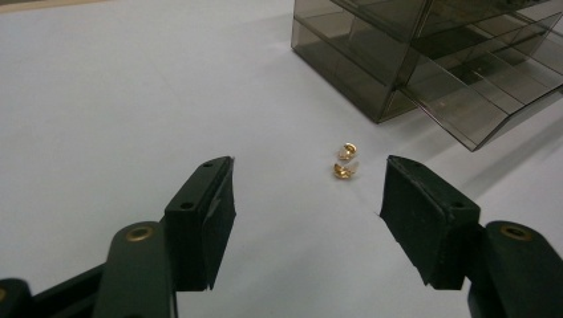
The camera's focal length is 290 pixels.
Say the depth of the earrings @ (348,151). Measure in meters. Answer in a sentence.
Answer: It's about 0.207m away.
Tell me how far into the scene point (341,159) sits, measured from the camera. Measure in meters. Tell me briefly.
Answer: Roughly 0.207m from the viewpoint.
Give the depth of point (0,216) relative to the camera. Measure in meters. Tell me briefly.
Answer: Roughly 0.163m from the viewpoint.
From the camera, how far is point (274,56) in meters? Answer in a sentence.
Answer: The depth is 0.291m.
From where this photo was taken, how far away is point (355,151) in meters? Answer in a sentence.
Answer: I'd say 0.207m.
